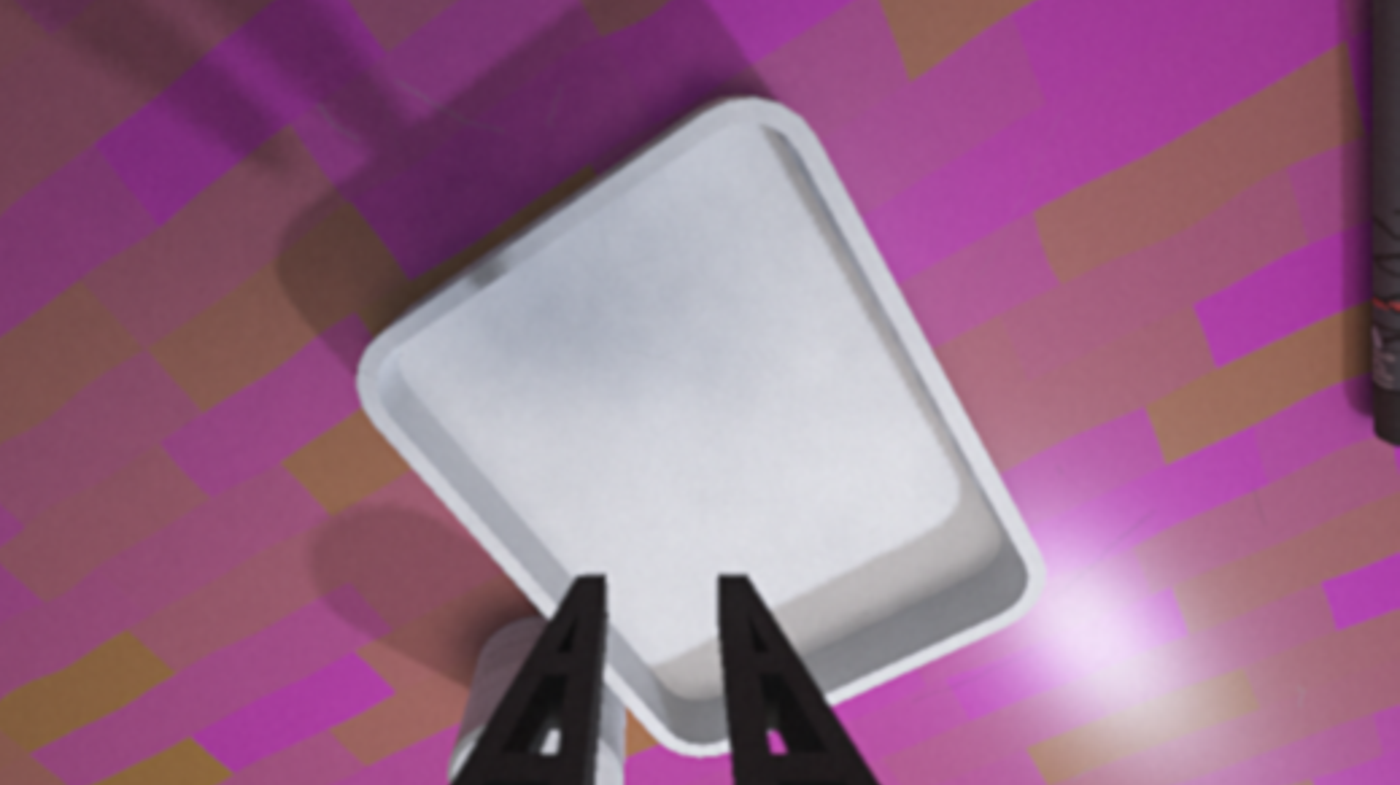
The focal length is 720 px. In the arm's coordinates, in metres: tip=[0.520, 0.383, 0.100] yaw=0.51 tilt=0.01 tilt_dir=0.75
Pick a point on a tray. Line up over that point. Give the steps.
Tray: pixel (708, 422)
Spot straight below the gripper: (658, 442)
Offset right in the picture: about 0.011 m
Offset up in the picture: about 0.004 m
Picture right, in the arm's axes = (cos(yaw), sin(yaw)) = (cos(0.51), sin(0.51)) = (0.873, 0.488)
Picture up, in the arm's axes = (-sin(yaw), cos(yaw)) = (-0.488, 0.873)
Move = offset right * picture right + offset up * picture up = 0.011 * (0.873, 0.488) + 0.004 * (-0.488, 0.873) = (0.008, 0.009) m
Goal = tip + move = (0.520, 0.383) + (0.008, 0.009) = (0.528, 0.392) m
Distance to move = sqrt(0.008^2 + 0.009^2) = 0.012 m
Lined up before the move (within 0.02 m)? 0.012 < 0.02, so yes
